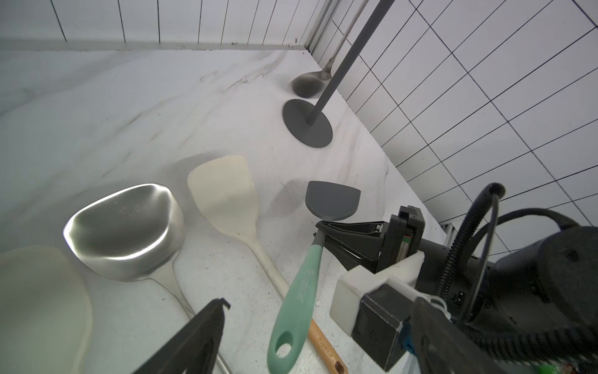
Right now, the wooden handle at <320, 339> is 260 millimeters from the gripper tips.
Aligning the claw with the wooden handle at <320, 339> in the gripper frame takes 16 millimeters right and 232 millimeters down.
